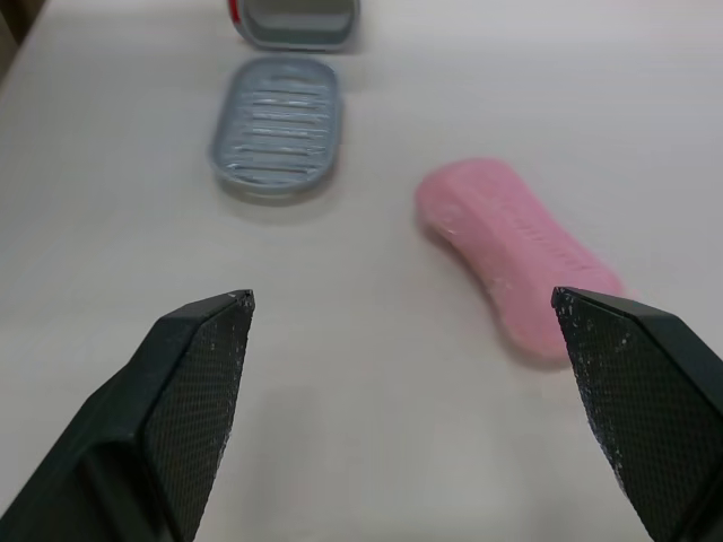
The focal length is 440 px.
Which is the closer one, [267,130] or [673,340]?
[673,340]

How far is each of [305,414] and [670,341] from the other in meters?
0.081

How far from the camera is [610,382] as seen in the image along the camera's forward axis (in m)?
0.080

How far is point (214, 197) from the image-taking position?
0.633 feet

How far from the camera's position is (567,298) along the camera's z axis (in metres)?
0.097

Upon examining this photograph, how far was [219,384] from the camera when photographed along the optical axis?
0.080 m

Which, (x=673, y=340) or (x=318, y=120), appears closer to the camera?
(x=673, y=340)

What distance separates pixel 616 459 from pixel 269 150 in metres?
0.184

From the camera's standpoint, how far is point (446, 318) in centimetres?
15.9

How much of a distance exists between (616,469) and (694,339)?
28mm

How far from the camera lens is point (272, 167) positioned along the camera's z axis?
20.3 centimetres

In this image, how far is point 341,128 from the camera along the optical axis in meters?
0.228

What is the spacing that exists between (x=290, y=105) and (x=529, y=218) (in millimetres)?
135

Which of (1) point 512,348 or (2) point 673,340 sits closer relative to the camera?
(2) point 673,340

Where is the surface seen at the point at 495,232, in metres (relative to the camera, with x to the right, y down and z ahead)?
(0.047, -0.015, 0.159)

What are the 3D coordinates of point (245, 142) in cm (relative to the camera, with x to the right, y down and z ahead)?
(-5.7, -6.2, 21.1)

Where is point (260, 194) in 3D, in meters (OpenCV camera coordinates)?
(-0.046, -0.034, 0.195)

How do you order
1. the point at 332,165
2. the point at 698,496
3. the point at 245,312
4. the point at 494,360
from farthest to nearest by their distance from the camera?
1. the point at 332,165
2. the point at 494,360
3. the point at 245,312
4. the point at 698,496

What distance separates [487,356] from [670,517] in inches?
3.29

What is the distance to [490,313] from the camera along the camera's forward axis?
0.160 meters

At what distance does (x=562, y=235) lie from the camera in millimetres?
174

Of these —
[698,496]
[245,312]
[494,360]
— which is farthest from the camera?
[494,360]
